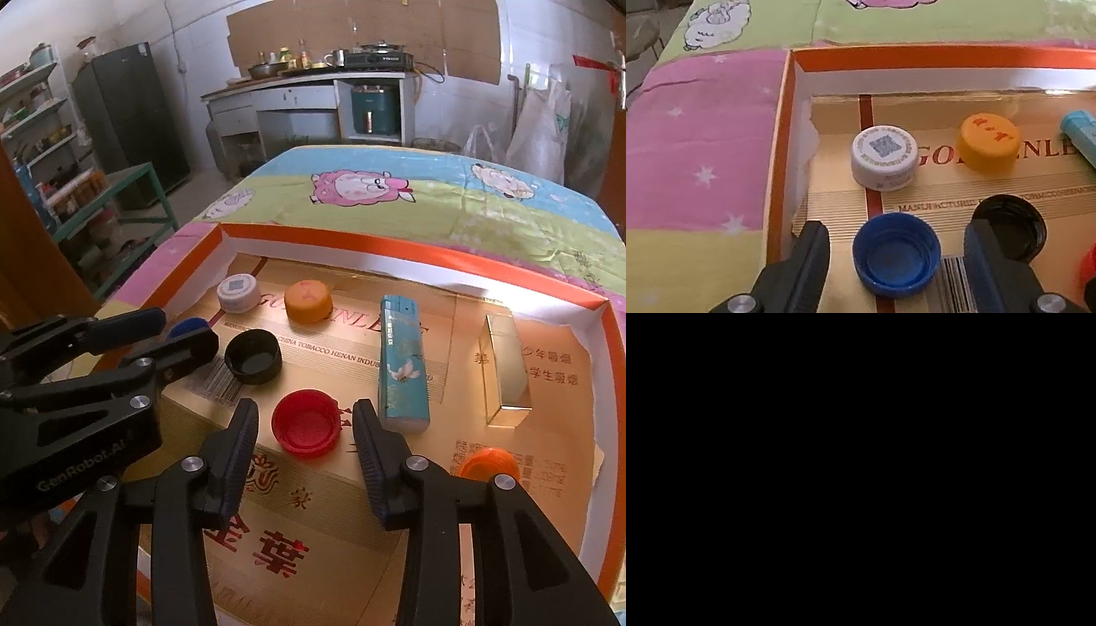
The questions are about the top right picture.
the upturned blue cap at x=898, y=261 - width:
0.031 m
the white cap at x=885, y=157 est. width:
0.029 m
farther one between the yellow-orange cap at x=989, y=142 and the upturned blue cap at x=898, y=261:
the yellow-orange cap
